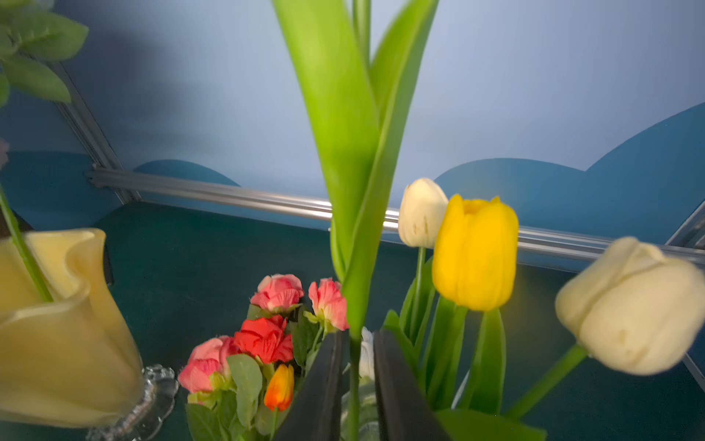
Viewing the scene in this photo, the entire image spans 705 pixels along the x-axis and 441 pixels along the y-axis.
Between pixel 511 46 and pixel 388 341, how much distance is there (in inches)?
15.06

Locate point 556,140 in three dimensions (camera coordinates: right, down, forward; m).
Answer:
(0.300, -0.092, 0.362)

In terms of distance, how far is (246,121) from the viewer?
0.482 m

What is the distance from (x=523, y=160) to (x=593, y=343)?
1.183ft

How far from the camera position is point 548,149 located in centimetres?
37.1

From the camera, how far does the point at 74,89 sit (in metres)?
0.520

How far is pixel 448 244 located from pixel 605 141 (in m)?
0.409

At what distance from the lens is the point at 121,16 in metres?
0.424

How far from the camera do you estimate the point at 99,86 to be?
1.692ft

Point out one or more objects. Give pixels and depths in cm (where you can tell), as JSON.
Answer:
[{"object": "white tulip", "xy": [421, 213], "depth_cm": 16.7}, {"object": "tulip stem", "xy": [354, 382]}, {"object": "cream tulip", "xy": [632, 306], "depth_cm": 8.8}, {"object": "short yellow tulip", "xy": [475, 252], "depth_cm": 9.8}]

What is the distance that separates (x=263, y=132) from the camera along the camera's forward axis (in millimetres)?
487

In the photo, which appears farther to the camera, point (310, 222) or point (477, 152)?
point (310, 222)

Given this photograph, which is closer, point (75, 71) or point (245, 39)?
point (245, 39)

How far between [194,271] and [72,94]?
1.441 ft

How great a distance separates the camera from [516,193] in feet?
1.382

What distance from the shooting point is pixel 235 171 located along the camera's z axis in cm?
56.1

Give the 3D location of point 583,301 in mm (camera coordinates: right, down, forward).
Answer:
(94, 35, 100)
